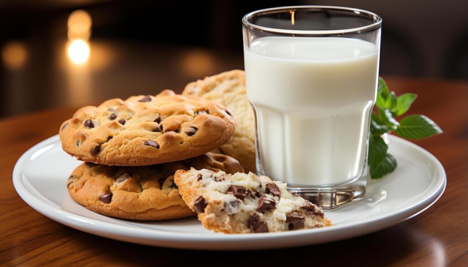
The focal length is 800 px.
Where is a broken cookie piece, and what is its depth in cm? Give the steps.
Position in the image: (246, 202)
Edges: (175, 183), (330, 222)
Size in pixels = sqrt((330 - 175)**2 + (222 - 183)**2) = 160 px
Real size ~ 7.7 cm
Distance = focal length * real size / size in pixels = 800 * 7.7 / 160 = 38.5 cm
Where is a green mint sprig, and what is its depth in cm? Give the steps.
Position in the image: (391, 125)
Edges: (374, 178), (407, 93)
Size in pixels = sqrt((407 - 374)**2 + (178 - 93)**2) = 91 px
Real size ~ 5.5 cm
Distance = focal length * real size / size in pixels = 800 * 5.5 / 91 = 48.4 cm
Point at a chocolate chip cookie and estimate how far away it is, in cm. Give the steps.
Position in the image: (139, 188)
Edges: (71, 195), (241, 171)
Size in pixels = sqrt((241 - 71)**2 + (195 - 171)**2) = 172 px
Real size ~ 9.1 cm
Distance = focal length * real size / size in pixels = 800 * 9.1 / 172 = 42.3 cm
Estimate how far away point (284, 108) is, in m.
0.436
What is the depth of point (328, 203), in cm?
44.8
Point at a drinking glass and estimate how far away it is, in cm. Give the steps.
Position in the image: (313, 96)
Edges: (306, 5), (323, 207)
Size in pixels = sqrt((323 - 306)**2 + (207 - 5)**2) = 203 px
Real size ~ 11.1 cm
Distance = focal length * real size / size in pixels = 800 * 11.1 / 203 = 43.7 cm
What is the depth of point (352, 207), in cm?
44.7
